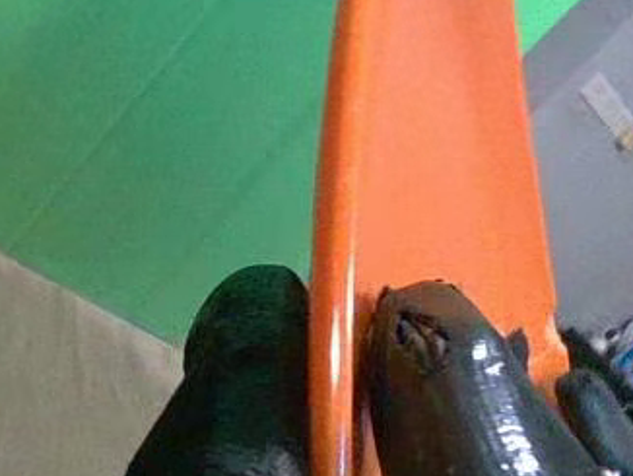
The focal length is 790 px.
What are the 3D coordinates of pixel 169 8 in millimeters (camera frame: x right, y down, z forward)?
(-76, -118, 405)

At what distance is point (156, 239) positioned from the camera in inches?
18.90

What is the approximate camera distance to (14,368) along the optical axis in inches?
14.67

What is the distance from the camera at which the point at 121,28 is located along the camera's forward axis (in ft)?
1.320

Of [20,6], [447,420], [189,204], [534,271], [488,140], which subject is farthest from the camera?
[189,204]

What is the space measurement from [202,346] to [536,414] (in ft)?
0.107

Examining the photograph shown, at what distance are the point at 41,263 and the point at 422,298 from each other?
0.417 meters

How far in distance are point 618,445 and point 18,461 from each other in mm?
234

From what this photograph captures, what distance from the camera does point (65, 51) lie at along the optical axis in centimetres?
39.8

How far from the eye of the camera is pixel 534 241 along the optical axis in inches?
8.85

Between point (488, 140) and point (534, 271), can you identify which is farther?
point (534, 271)

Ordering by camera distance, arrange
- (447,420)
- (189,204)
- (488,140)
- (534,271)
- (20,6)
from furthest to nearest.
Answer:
(189,204), (20,6), (534,271), (488,140), (447,420)

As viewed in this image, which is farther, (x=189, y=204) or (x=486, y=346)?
(x=189, y=204)

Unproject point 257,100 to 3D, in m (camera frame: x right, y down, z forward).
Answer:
(-0.034, -0.078, 0.450)

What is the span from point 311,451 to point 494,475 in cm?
1.5

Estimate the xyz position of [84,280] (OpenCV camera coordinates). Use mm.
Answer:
(-143, 27, 480)

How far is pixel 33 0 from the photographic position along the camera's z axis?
380mm

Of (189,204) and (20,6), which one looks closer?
(20,6)

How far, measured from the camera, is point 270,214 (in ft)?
1.629

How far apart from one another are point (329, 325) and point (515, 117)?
13.2cm

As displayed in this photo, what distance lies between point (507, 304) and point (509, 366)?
5.87 inches

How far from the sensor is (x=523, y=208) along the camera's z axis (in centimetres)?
21.2

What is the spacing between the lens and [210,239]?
0.493m
